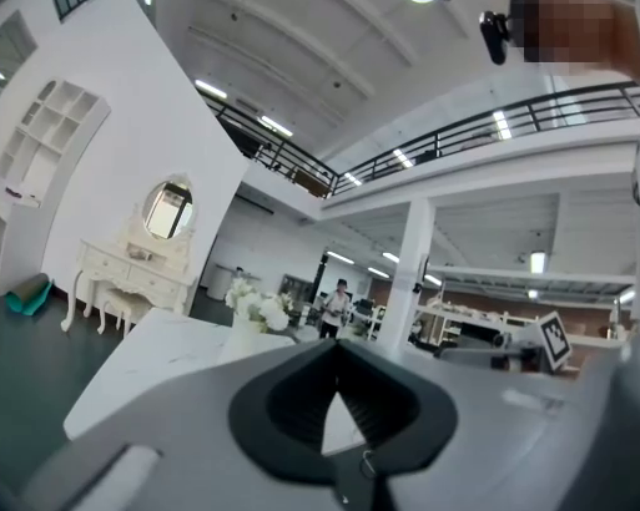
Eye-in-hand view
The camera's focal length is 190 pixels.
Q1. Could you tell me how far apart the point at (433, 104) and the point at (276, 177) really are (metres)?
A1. roughly 4.64 m

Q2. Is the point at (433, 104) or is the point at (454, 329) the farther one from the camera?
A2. the point at (454, 329)

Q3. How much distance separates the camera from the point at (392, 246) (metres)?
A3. roughly 4.78 m

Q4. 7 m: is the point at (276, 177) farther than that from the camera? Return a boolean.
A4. false

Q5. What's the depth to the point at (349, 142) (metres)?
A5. roughly 4.75 m

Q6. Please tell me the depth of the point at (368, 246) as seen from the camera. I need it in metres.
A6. roughly 5.05 m

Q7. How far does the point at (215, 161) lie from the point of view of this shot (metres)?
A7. roughly 1.70 m

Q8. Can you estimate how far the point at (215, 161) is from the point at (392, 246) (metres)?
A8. roughly 4.37 m

